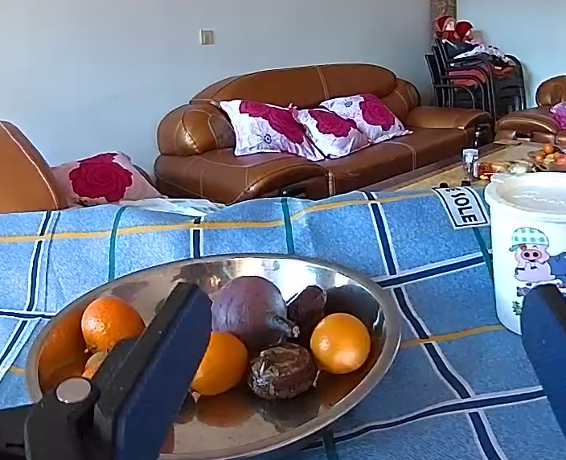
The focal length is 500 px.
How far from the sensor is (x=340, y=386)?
0.933 feet

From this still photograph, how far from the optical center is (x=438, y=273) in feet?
1.262

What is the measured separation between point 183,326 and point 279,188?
2.093 meters

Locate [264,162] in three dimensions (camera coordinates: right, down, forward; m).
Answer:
(-0.086, -0.313, 2.286)

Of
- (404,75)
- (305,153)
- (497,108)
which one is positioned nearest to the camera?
(305,153)

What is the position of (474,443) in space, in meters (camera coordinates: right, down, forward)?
(0.092, 0.112, 0.222)

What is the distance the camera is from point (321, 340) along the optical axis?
29.5 cm

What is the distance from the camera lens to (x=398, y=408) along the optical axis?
0.255 m

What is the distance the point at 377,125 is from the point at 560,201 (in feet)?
9.041

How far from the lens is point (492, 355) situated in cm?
28.9

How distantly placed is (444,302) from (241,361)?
0.553ft

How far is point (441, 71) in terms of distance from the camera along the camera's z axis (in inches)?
151.47

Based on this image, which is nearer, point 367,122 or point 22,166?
point 22,166

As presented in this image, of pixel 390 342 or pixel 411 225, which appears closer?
pixel 390 342

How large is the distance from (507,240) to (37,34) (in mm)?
2607

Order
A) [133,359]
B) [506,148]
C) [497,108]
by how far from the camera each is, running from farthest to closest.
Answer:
[497,108], [506,148], [133,359]

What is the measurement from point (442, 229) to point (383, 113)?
111.02 inches

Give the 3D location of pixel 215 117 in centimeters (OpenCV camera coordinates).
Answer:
(-37.6, -60.0, 261.6)

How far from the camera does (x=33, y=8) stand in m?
2.166

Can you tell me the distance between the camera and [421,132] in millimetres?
3135

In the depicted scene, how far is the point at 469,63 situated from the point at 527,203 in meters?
3.804

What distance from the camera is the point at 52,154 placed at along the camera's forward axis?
2.424 m
